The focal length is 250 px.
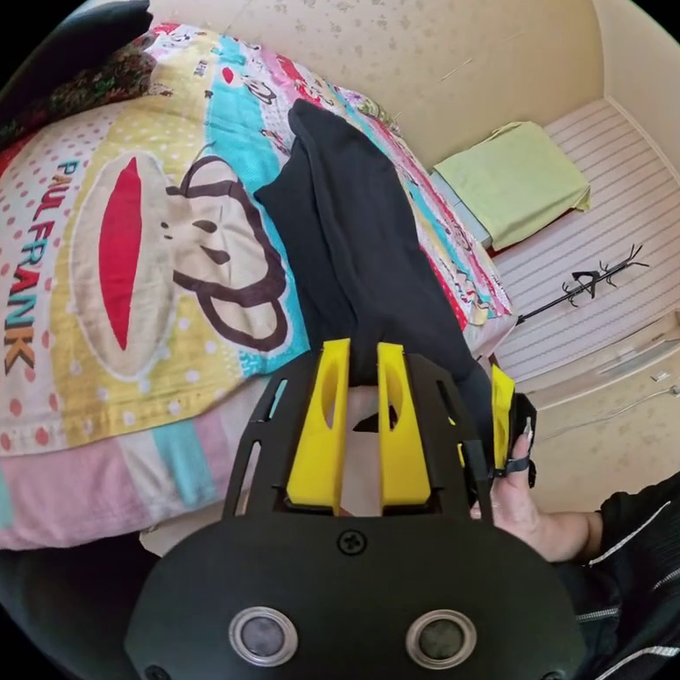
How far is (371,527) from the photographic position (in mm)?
47

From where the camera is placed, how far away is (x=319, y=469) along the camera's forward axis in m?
0.07

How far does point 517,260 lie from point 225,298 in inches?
99.16

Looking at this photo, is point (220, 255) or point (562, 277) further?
point (562, 277)

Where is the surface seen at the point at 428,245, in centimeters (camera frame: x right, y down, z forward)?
(20.2, -22.0, 52.7)

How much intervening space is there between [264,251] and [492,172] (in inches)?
89.29

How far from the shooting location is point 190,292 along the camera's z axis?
14.3cm

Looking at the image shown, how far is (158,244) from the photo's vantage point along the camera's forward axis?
0.14 m

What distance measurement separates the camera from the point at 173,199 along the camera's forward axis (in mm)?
159

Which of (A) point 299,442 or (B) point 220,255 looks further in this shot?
(B) point 220,255

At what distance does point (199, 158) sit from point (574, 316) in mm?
2658

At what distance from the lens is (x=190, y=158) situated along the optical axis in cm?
18.5

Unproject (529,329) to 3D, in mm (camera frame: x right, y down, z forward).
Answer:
(1786, -124, 1908)

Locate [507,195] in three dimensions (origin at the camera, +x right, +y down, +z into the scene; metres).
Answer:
(1.305, -1.180, 1.494)

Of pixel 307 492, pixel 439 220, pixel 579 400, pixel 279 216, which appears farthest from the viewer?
pixel 579 400

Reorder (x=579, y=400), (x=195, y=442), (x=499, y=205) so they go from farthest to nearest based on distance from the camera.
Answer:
(x=499, y=205) → (x=579, y=400) → (x=195, y=442)

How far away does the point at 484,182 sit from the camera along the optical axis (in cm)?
157.3

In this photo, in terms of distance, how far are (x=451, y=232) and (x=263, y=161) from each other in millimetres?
765

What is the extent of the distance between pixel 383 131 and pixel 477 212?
3.530ft

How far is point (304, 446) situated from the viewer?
2.92 inches

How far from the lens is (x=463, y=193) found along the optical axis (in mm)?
1684

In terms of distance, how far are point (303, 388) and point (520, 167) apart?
94.79 inches

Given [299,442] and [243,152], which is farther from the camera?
[243,152]
